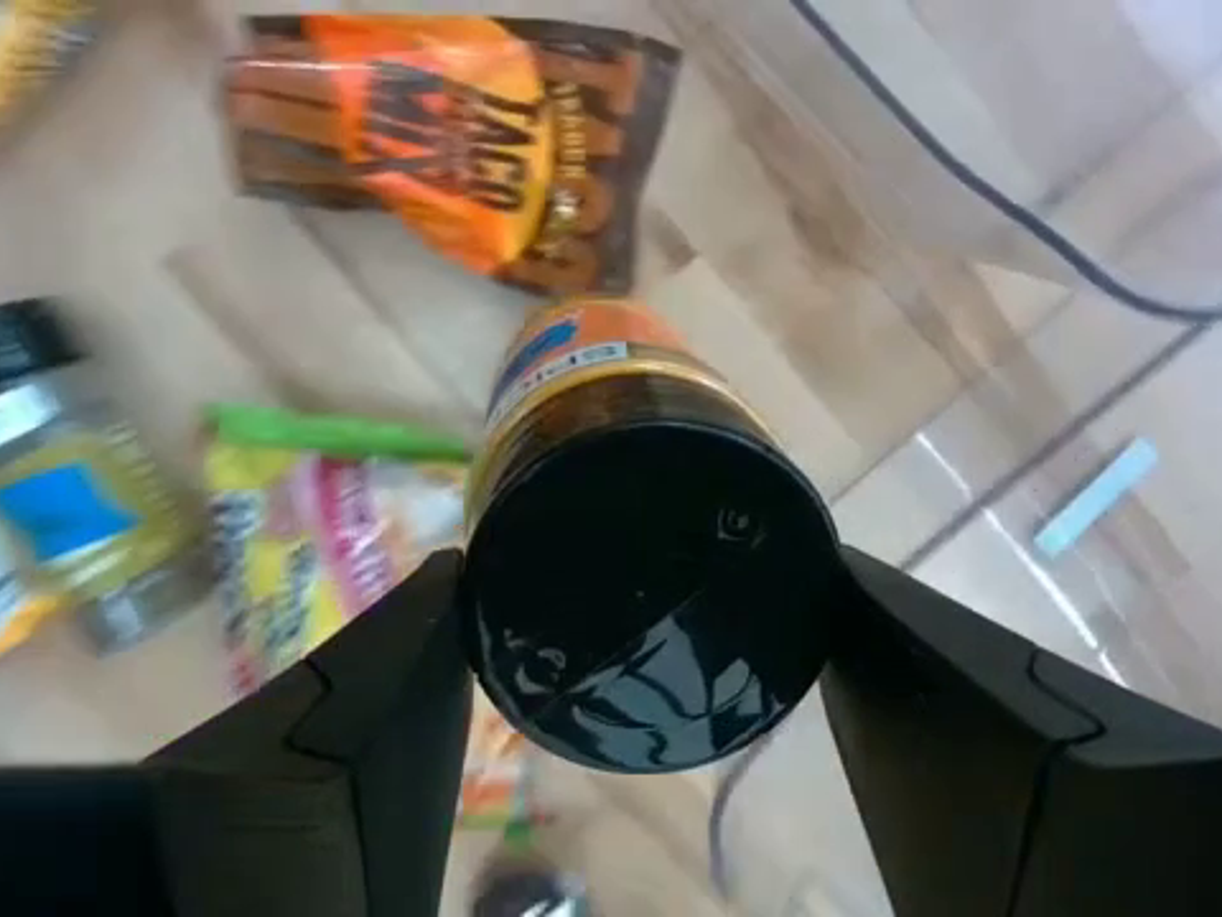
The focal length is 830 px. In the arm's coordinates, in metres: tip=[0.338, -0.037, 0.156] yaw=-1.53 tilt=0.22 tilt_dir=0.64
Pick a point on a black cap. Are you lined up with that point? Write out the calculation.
Black cap: pixel (650, 599)
Where the gripper would land: (660, 598)
Offset right in the picture: about -0.001 m
Offset up in the picture: about 0.005 m
Picture right, in the arm's axes = (cos(yaw), sin(yaw)) = (cos(-1.53), sin(-1.53)) = (0.041, -0.999)
Picture up, in the arm's axes = (-sin(yaw), cos(yaw)) = (0.999, 0.041)
Move = offset right * picture right + offset up * picture up = -0.001 * (0.041, -0.999) + 0.005 * (0.999, 0.041) = (0.005, 0.001) m
New position = tip + move = (0.338, -0.037) + (0.005, 0.001) = (0.343, -0.036) m
Distance to move = sqrt(0.005^2 + 0.001^2) = 0.005 m
Lined up (within 0.02 m)? 0.005 < 0.02, so yes
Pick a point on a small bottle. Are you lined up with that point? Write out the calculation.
Small bottle: pixel (599, 370)
Where the gripper would land: (660, 598)
Offset right in the picture: about -0.009 m
Offset up in the picture: about 0.029 m
Picture right, in the arm's axes = (cos(yaw), sin(yaw)) = (cos(-1.53), sin(-1.53)) = (0.041, -0.999)
Picture up, in the arm's axes = (-sin(yaw), cos(yaw)) = (0.999, 0.041)
Move = offset right * picture right + offset up * picture up = -0.009 * (0.041, -0.999) + 0.029 * (0.999, 0.041) = (0.029, 0.010) m
New position = tip + move = (0.338, -0.037) + (0.029, 0.010) = (0.367, -0.027) m
Distance to move = sqrt(0.029^2 + 0.010^2) = 0.031 m
Lined up (within 0.02 m)? 0.031 >= 0.02, so no
